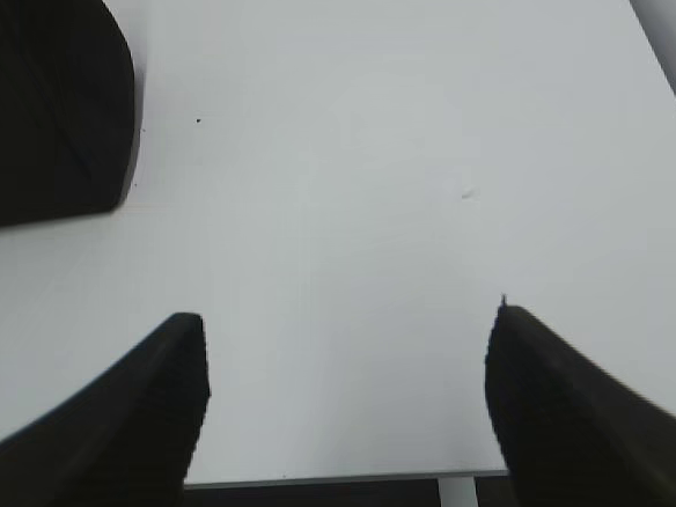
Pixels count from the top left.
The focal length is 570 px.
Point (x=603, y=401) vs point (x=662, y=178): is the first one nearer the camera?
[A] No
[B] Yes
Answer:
B
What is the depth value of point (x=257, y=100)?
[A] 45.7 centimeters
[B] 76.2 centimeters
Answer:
A
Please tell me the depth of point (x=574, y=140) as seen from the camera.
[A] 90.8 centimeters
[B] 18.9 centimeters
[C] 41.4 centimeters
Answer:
C
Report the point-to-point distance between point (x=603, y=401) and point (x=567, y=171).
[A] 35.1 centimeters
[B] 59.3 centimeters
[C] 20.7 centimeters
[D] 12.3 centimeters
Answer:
A
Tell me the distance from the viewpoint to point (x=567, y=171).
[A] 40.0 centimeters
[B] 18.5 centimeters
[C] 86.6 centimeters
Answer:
A
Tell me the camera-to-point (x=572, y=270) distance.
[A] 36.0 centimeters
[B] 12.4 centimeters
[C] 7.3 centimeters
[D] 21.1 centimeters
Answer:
A
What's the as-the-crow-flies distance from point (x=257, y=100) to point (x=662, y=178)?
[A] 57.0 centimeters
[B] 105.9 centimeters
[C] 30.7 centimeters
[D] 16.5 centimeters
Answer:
C
